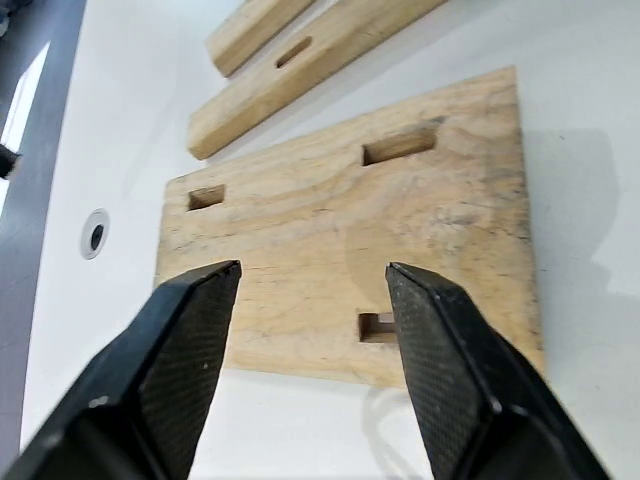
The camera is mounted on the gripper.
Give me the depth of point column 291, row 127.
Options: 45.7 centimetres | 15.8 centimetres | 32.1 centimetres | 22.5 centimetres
22.5 centimetres
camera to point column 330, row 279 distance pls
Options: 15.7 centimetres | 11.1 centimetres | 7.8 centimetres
15.7 centimetres
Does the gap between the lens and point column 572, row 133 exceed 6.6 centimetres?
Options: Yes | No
Yes
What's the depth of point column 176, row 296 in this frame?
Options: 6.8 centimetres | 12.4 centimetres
6.8 centimetres
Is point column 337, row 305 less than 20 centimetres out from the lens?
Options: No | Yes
Yes
